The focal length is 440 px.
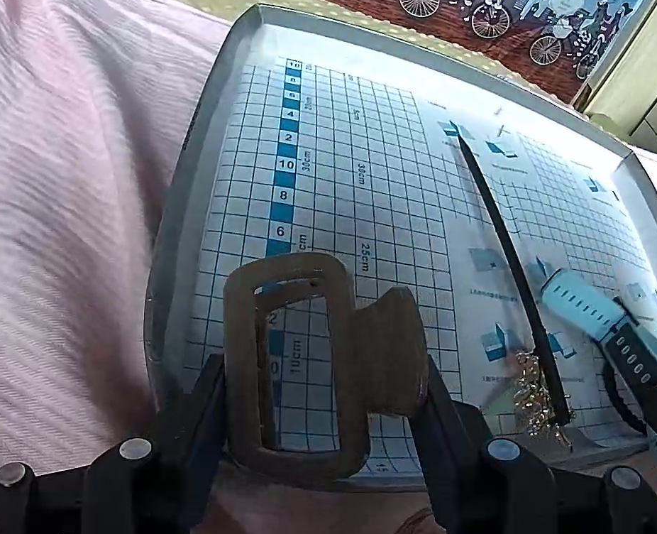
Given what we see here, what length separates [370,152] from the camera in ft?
0.753

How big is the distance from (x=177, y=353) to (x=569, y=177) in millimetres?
310

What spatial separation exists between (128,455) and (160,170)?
0.392 feet

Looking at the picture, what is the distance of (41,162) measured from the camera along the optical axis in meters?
0.150

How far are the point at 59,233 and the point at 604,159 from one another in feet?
1.327

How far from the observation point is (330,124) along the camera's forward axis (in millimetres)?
232

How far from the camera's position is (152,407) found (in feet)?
0.393

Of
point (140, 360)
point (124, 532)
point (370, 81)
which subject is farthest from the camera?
point (370, 81)

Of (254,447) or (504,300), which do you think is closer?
(254,447)

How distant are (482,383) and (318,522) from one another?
0.094m

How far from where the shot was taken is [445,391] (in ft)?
0.318

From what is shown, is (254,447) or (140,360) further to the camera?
(140,360)

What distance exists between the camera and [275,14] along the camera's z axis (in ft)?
0.774

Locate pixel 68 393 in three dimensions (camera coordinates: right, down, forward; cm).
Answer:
(-7.5, 3.8, 10.7)

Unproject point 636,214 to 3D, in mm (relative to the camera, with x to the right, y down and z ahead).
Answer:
(271, -44, 312)

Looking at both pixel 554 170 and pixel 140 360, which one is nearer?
pixel 140 360

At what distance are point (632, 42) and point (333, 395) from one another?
127.7 centimetres

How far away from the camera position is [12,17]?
162 millimetres

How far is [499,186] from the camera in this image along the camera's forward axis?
26.2 cm

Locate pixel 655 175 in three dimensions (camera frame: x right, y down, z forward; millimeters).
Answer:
(372, -99, 383)

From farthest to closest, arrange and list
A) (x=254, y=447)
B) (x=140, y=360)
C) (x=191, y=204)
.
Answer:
1. (x=191, y=204)
2. (x=140, y=360)
3. (x=254, y=447)

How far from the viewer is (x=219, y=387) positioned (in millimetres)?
102

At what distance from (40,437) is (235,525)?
0.065 meters
